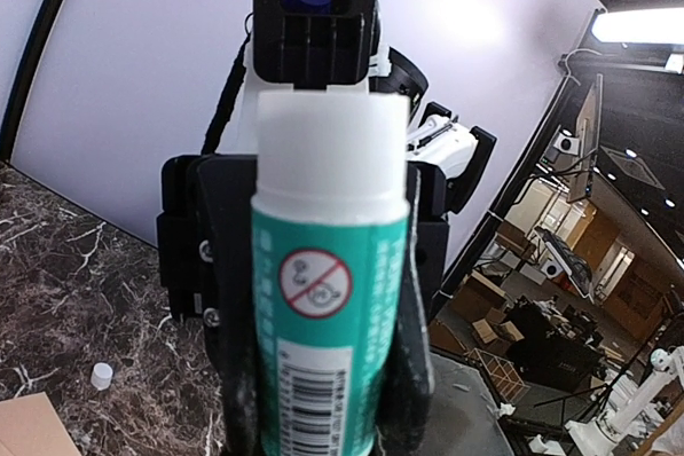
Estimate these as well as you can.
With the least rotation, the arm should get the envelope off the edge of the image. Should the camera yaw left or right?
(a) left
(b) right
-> b
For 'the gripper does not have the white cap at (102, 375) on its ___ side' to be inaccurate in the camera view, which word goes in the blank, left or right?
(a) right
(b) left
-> b
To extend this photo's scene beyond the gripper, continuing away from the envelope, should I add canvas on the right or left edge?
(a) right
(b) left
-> a
